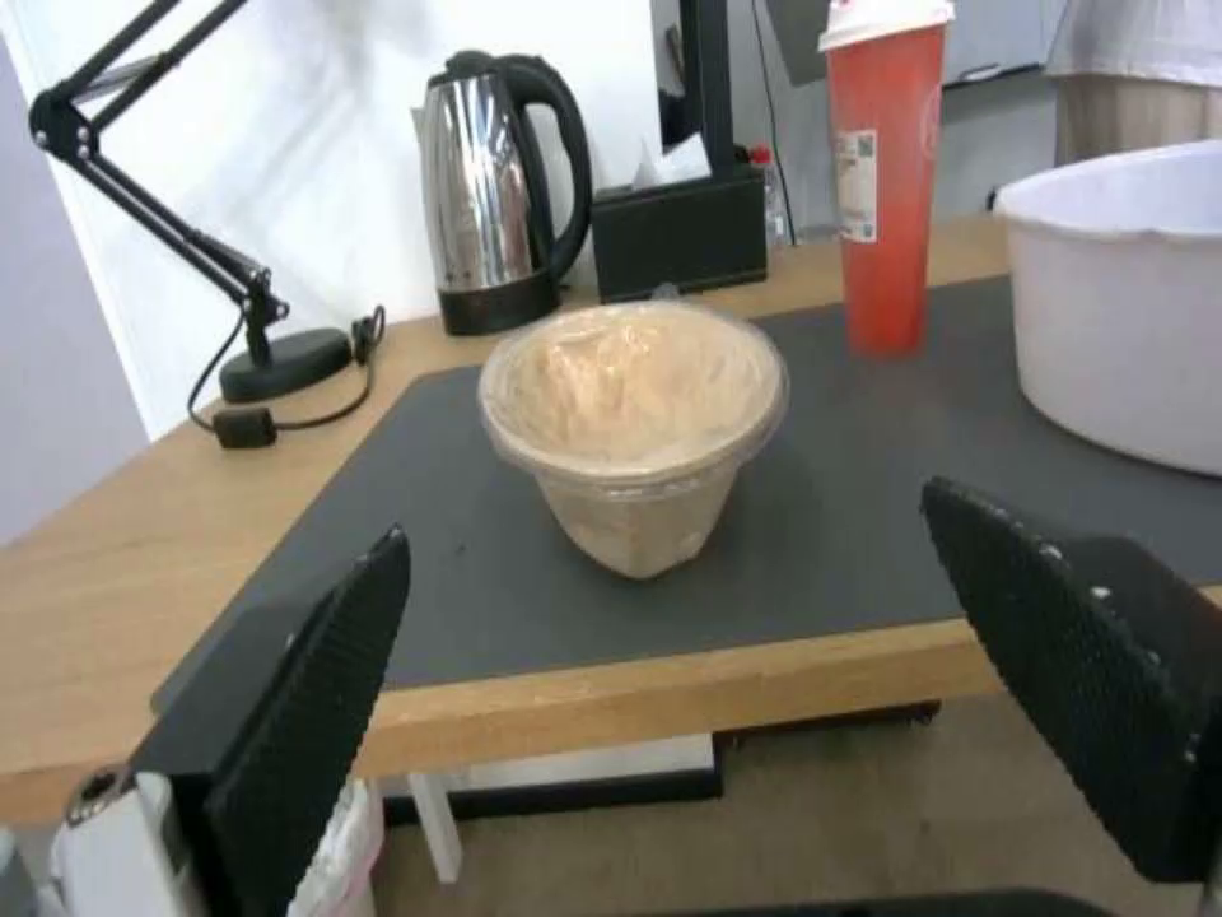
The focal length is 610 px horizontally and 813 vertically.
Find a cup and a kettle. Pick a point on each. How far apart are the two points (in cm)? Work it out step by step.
Cup: at (880, 46), depth ≈ 42.3 cm
Kettle: at (503, 259), depth ≈ 75.7 cm
Gap across the image ≈ 32.1 cm
Depth gap = 75.7 - 42.3 = 33.4 cm
Total distance = sqrt(gap across the image^2 + depth gap^2) = sqrt(32.1^2 + 33.4^2) = 46.3 cm
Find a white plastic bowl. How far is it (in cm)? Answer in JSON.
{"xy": [1092, 348], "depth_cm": 32.4}
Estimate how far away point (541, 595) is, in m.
0.325
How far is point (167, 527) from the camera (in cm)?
44.9
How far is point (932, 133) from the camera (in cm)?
44.7
